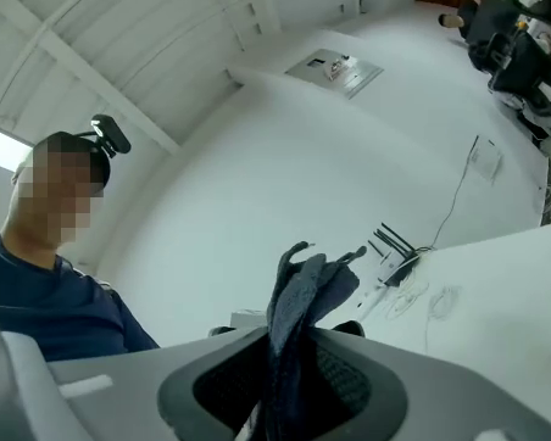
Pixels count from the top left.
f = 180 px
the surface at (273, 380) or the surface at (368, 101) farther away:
the surface at (368, 101)
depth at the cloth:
7.9 cm
